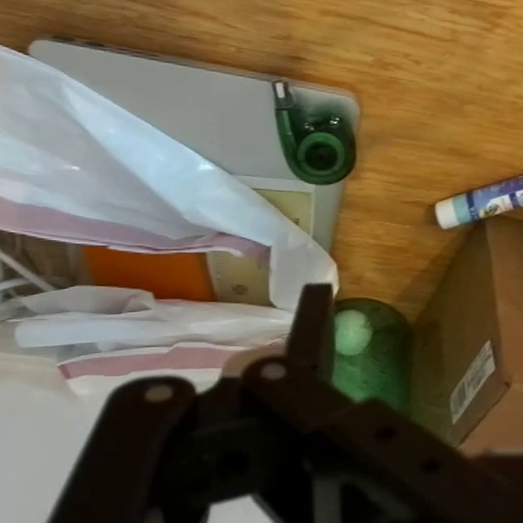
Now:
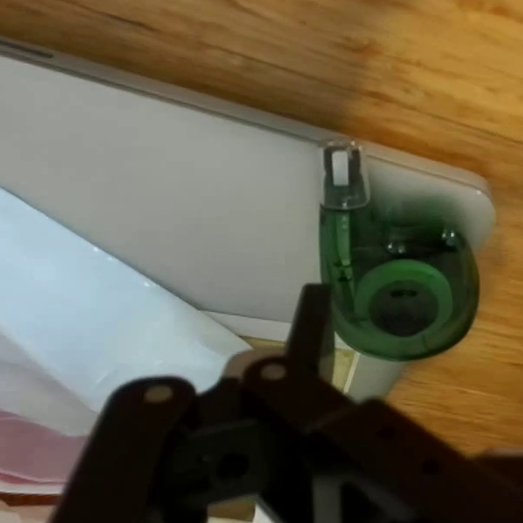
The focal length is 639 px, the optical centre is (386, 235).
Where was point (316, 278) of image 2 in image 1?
[278, 146]
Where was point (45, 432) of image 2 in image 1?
[165, 236]
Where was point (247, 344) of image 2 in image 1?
[256, 193]
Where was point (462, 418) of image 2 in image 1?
[388, 243]
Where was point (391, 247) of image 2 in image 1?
[311, 126]
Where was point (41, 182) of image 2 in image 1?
[155, 113]
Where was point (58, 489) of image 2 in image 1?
[175, 251]
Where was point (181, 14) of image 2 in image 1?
[208, 31]
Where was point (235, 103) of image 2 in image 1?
[235, 68]
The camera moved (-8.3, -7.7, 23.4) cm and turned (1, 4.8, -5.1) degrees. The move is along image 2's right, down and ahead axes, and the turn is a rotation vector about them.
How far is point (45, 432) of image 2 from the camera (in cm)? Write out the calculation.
Match in image 1: (165, 236)
Lens distortion: small
Without the rotation = (165, 236) rotated by (-1, -4.8, 5.1) degrees = (104, 225)
Disparity in y = 225 − 432 = -207 px
Pixels from centre = 225 − 235 = -10 px
Depth = (focal length × move down − pixels from centre × move ahead) / disparity = (639 × (-7.7) − (-10) × 23.4) / (-207) = (-4920.3 − (-234)) / (-207) = -4686.3 / (-207) = 22.6 cm
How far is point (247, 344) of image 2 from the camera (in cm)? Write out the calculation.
Match in image 1: (256, 193)
Lens distortion: small
Without the rotation = (256, 193) rotated by (-1, -4.8, 5.1) degrees = (203, 189)
Disparity in y = 189 − 344 = -155 px
Pixels from centre = 189 − 235 = -46 px
Depth = (focal length × move down − pixels from centre × move ahead) / disparity = (639 × (-7.7) − (-46) × 23.4) / (-155) = (-4920.3 − (-1076.4)) / (-155) = -3843.9 / (-155) = 24.8 cm
